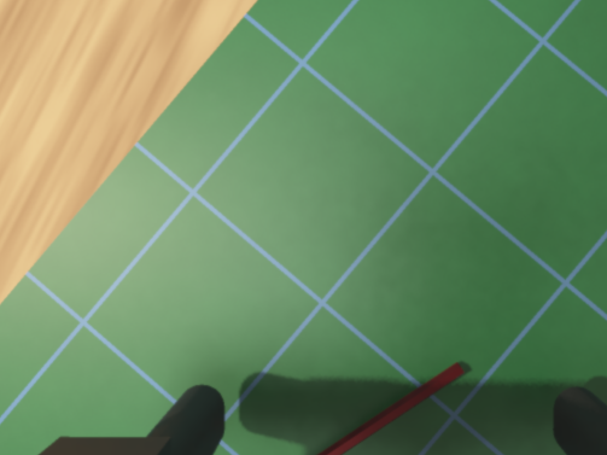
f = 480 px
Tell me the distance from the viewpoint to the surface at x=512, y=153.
around 14.9 centimeters
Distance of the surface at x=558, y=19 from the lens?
around 14.6 centimeters
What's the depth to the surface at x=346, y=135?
around 15.7 centimeters
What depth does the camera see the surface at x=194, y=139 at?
around 16.4 centimeters
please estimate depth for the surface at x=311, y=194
around 15.9 centimeters
